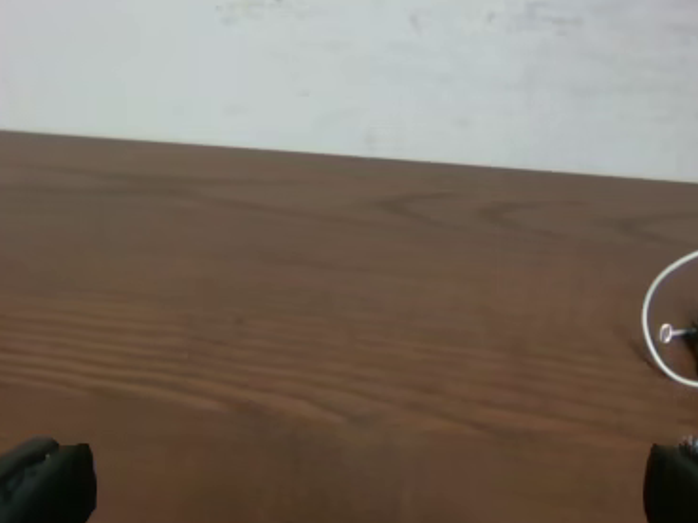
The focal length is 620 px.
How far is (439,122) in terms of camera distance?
592 mm

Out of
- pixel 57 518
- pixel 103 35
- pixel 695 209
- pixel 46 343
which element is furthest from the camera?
pixel 103 35

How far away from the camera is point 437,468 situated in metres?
0.297

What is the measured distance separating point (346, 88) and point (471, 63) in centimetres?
12.0

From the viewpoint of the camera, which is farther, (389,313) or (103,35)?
(103,35)

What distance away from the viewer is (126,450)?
305 millimetres

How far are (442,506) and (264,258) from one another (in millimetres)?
236

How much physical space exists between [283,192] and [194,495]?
1.042 ft

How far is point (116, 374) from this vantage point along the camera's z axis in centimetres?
35.1

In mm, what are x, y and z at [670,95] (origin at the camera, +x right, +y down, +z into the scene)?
(294, -152, 547)

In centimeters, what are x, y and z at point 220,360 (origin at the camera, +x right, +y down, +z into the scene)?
(-7.4, 5.8, 36.1)

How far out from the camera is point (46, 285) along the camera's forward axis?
42.5 cm

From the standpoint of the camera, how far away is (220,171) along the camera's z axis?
0.591 m

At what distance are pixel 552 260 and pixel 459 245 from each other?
0.233 feet

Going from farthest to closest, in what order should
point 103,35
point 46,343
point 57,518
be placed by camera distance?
point 103,35 → point 46,343 → point 57,518

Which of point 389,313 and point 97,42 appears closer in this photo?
point 389,313

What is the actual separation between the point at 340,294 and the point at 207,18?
320 millimetres

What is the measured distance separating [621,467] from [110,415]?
0.259 meters

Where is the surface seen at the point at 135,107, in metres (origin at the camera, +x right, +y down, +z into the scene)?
(-0.216, -0.157, 0.634)

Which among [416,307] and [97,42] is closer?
[416,307]

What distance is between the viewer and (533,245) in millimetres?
480

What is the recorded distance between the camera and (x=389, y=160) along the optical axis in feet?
2.032

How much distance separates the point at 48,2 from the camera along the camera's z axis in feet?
1.947
